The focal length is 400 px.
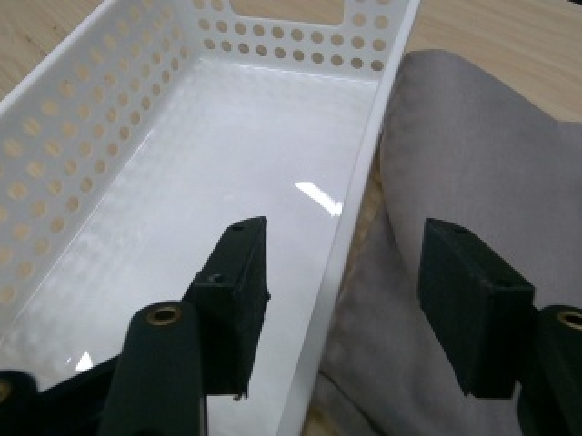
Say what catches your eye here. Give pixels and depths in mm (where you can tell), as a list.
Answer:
- basket wall [357,182]
- cloth [537,198]: 165 mm

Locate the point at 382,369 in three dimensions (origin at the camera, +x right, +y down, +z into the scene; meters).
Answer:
(0.034, 0.056, 0.144)

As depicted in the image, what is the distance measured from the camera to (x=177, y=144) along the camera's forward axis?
0.865ft

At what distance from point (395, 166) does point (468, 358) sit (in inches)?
5.33

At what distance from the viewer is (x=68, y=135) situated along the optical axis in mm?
216

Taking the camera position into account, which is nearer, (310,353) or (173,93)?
(310,353)

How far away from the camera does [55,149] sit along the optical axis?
0.211 metres

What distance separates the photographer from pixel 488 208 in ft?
0.530

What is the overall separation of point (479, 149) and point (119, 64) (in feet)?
0.682

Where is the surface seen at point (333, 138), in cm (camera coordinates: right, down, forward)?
(2.8, -5.1, 25.3)

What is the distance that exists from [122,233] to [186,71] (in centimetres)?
14.0

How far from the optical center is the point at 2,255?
194 mm

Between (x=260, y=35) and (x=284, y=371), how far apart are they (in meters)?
0.223

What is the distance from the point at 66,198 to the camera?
0.222 meters

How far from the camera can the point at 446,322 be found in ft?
0.278

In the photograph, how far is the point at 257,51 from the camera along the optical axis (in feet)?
0.952

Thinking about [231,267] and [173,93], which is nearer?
[231,267]
